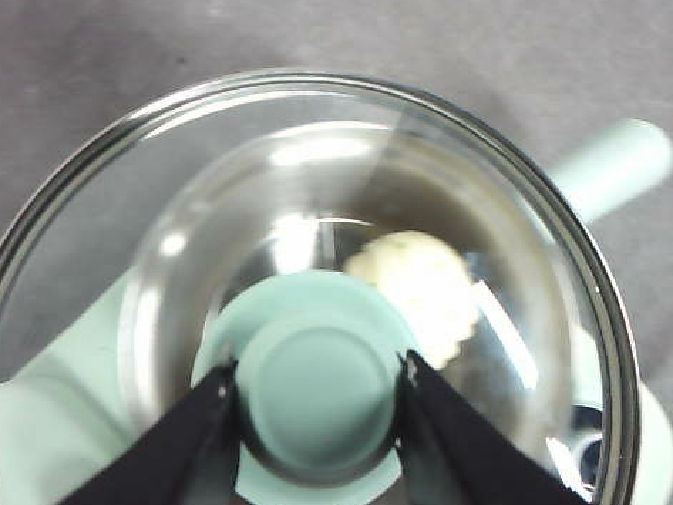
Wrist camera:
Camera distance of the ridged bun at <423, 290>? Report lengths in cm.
18.4
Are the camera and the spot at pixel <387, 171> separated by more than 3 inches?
Yes
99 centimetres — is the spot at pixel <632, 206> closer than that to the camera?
Yes
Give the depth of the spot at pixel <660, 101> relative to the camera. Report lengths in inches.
16.3
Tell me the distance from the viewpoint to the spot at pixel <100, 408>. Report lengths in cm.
28.0
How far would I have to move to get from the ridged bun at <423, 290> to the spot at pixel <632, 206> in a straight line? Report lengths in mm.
268
